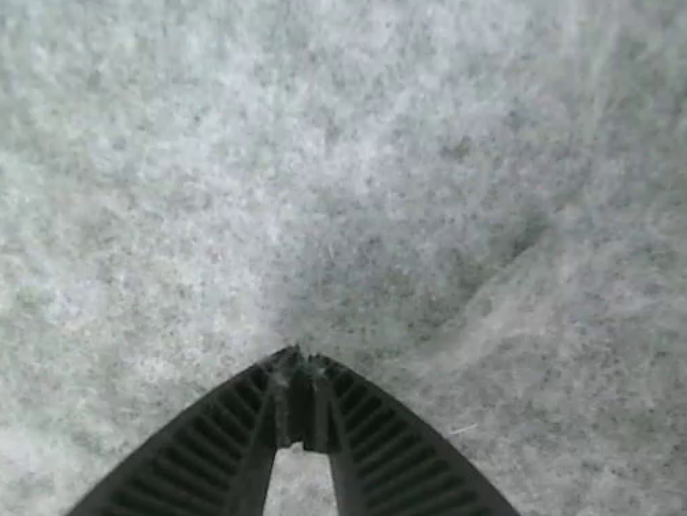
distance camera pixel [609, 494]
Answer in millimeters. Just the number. 129
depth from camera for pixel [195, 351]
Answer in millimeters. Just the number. 120
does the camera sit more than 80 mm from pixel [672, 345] yes
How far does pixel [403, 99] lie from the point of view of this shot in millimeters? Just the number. 109
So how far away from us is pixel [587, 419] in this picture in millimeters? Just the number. 125
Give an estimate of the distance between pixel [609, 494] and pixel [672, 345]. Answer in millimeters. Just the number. 35
